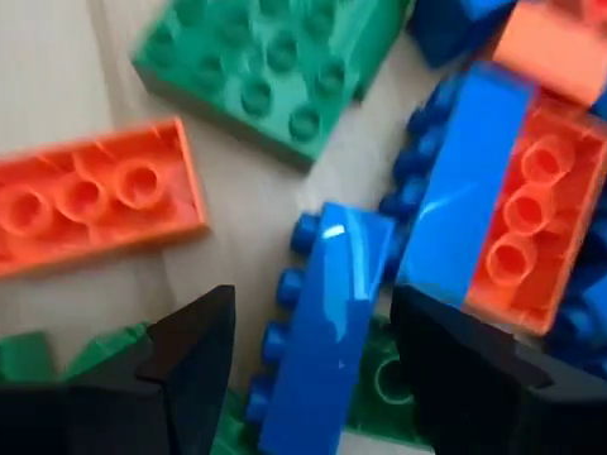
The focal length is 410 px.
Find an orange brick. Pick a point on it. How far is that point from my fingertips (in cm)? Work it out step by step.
Where the fingertips would meet: at (319, 298), depth ≈ 10.9 cm
Orange brick: at (76, 197), depth ≈ 11.3 cm
Ahead = object depth − fingertip depth = 11.3 − 10.9 = 0.4 cm
Right of the fingertips ≈ -6.8 cm
Down from the fingertips ≈ -2.7 cm
Distance = √(ahead² + right² + down²) = √(0.4² + (-6.8)² + (-2.7)²) = 7.3 cm
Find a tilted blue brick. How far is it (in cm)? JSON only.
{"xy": [324, 316], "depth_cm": 10.3}
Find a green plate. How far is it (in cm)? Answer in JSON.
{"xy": [266, 56], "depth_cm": 12.3}
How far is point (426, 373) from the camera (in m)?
0.09
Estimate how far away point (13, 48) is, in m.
0.14
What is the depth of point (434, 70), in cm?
14.7
